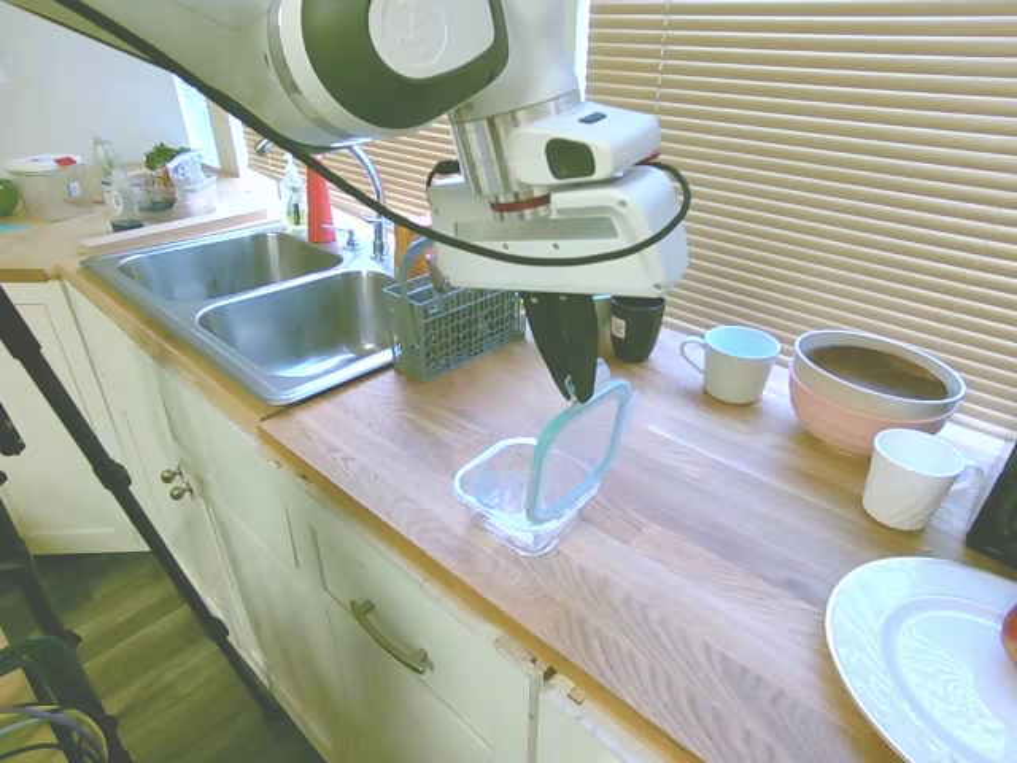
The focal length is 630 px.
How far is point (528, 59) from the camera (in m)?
0.364
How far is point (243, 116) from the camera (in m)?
0.404
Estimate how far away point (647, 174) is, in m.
0.374
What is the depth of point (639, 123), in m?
0.371
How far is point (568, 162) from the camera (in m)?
0.368
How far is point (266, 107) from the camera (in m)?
0.377
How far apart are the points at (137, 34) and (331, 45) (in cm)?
12.7
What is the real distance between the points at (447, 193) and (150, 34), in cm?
19.9
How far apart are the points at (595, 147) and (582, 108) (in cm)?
5.2
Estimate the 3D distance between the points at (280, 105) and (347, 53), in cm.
8.6
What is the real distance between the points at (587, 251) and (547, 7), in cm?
14.2
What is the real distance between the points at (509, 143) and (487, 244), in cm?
9.7
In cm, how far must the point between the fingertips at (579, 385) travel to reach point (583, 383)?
1.8
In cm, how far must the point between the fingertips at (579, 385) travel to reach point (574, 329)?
6.0
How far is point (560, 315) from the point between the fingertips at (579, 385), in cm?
6.9
